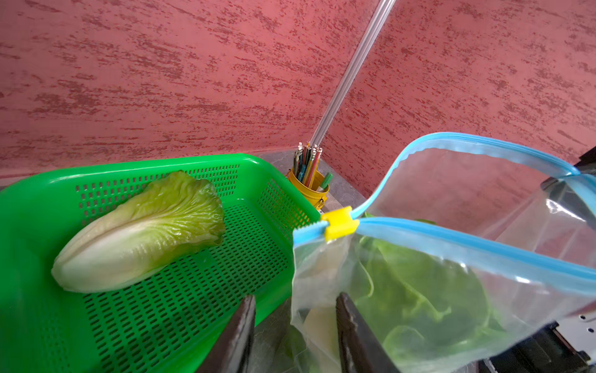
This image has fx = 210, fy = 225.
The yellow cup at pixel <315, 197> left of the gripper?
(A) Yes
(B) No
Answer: B
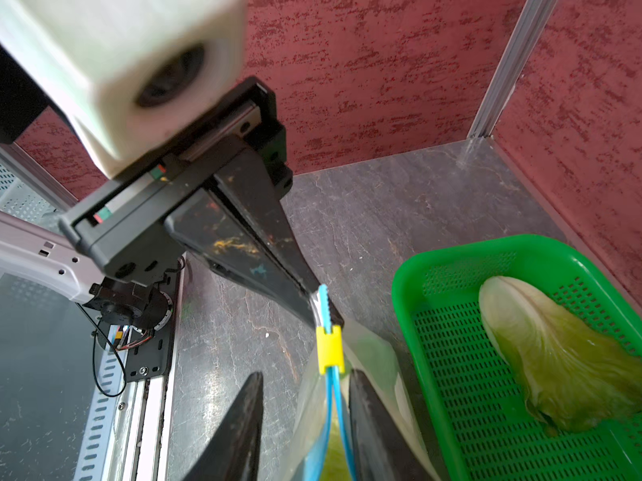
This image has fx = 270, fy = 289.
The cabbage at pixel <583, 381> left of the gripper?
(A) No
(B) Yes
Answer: A
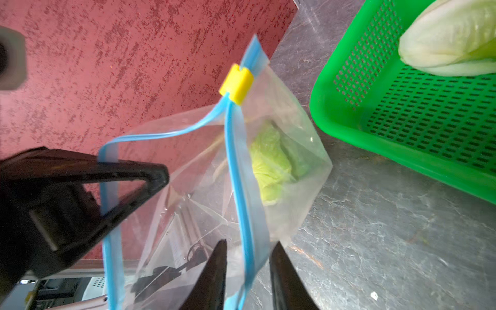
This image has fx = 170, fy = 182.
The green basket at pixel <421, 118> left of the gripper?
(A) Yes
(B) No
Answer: B
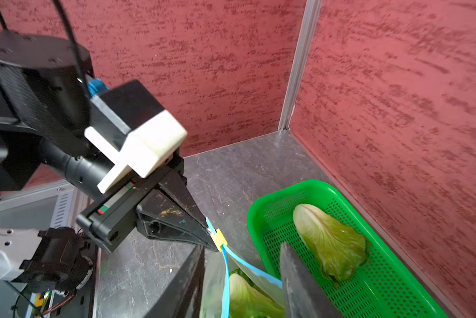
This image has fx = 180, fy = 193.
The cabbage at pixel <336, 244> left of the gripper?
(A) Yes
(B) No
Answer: B
